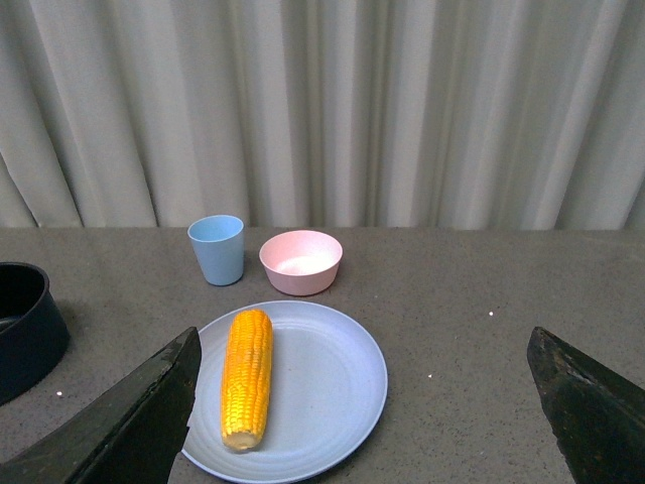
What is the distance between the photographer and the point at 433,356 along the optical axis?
0.463 meters

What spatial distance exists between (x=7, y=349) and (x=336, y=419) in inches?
13.16

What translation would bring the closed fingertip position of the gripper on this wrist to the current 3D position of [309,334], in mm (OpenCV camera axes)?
(-24, 83, 385)

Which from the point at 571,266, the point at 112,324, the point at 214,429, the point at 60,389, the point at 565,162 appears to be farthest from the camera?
the point at 565,162

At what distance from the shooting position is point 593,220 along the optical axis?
2.378 feet

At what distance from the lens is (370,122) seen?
0.677 metres

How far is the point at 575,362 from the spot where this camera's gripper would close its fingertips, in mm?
48

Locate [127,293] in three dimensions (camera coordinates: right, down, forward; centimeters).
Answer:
(-28.5, 6.9, 58.2)

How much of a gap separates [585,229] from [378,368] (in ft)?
1.822

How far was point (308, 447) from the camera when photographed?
1.188ft

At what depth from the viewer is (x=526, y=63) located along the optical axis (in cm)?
60.6

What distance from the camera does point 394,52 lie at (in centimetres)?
61.8

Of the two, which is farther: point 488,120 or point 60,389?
point 488,120

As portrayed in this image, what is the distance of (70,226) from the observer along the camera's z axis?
2.539ft

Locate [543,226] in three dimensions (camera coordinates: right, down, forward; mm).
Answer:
(403, -37, 729)

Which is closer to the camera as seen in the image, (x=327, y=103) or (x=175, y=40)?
(x=175, y=40)

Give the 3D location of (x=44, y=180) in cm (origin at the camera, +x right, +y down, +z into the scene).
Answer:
(-49.3, -11.7, 70.5)

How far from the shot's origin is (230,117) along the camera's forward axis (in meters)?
0.662

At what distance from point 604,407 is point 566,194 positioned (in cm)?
75.9

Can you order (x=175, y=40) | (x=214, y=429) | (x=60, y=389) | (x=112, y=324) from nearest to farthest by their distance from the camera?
(x=214, y=429)
(x=60, y=389)
(x=112, y=324)
(x=175, y=40)

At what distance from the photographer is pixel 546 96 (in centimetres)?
63.6

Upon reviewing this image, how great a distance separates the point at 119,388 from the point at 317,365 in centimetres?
38.6

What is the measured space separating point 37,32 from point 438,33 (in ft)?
1.950

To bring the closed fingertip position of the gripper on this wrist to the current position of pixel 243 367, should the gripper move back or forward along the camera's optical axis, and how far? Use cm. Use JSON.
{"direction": "forward", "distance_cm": 28.6}

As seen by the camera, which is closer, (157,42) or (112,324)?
(112,324)

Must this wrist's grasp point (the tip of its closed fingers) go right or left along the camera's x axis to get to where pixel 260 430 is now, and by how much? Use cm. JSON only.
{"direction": "left", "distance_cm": 6.3}

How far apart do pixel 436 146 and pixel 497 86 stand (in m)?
0.131
